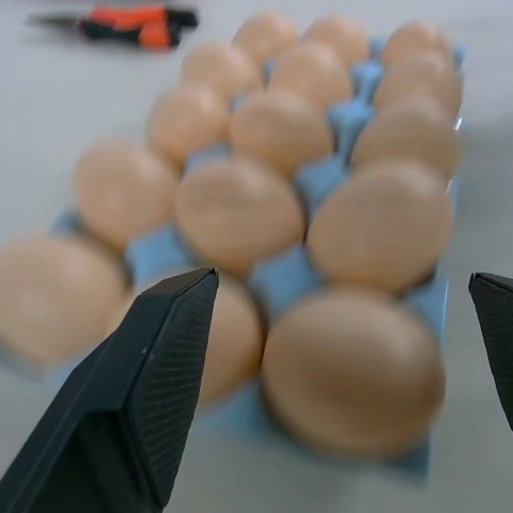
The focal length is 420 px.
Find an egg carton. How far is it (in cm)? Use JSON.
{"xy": [289, 281], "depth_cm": 12.8}
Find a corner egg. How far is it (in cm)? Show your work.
Pixel: (353, 374)
Endpoints: (268, 345), (441, 398)
Apparent size = √((441 − 268)² + (398 − 345)²) = 181 px
Actual size ≈ 4.2 cm
Distance from the camera = focal length × actual size / apparent size = 420 × 4.2 / 181 = 9.7 cm
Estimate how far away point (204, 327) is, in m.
0.09
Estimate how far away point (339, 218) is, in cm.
12.4
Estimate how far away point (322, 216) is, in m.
0.13
